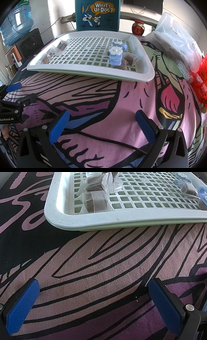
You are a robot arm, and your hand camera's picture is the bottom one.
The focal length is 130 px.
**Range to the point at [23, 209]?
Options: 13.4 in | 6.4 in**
6.4 in

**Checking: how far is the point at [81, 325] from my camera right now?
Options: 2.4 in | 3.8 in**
3.8 in

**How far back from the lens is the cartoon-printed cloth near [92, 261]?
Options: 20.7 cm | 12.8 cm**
12.8 cm

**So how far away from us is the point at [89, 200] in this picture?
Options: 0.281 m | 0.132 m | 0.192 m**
0.132 m

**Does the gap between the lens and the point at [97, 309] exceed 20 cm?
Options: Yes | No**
No

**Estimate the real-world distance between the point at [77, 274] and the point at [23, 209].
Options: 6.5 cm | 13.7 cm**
13.7 cm

